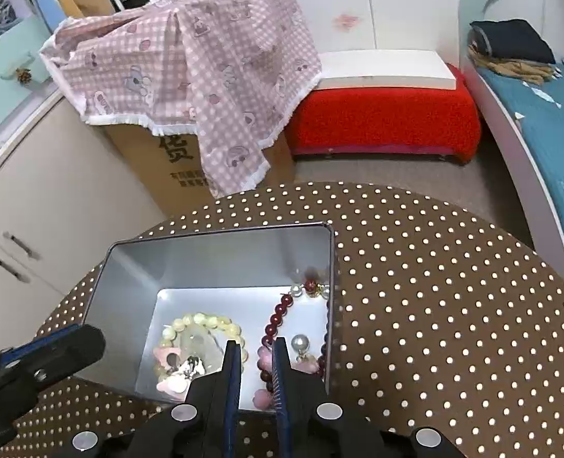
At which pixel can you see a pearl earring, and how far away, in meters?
[298,342], 0.190 meters

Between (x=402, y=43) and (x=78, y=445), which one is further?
(x=402, y=43)

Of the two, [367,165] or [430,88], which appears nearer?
[430,88]

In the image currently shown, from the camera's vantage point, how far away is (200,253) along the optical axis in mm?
191

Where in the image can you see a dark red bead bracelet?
[275, 317]

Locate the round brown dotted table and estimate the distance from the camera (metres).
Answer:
(438,324), 0.179 metres

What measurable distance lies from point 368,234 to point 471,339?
0.107 metres

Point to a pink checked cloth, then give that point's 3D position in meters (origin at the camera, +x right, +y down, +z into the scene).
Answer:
(201, 67), at (-0.168, -0.367, 0.631)

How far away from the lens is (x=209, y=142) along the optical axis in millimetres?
706

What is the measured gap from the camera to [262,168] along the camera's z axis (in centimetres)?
83.6

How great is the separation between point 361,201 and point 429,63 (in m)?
1.165

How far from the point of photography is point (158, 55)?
61.1 centimetres

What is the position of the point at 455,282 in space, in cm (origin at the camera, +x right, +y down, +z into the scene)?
(11.9, 3.2, 19.3)

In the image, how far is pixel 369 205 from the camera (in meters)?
0.250

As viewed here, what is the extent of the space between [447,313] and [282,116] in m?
0.905

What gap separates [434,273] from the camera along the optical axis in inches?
7.92

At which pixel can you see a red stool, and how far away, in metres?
(380, 124), 1.149 metres

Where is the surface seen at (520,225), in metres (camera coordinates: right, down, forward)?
(0.905, -0.052, 0.957)

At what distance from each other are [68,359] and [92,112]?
35.08 inches

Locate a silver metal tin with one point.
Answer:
(134, 267)

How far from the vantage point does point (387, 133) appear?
1.169 m

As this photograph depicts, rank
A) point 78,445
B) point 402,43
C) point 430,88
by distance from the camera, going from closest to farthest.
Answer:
point 78,445
point 430,88
point 402,43

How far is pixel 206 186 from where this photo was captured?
103.6 centimetres
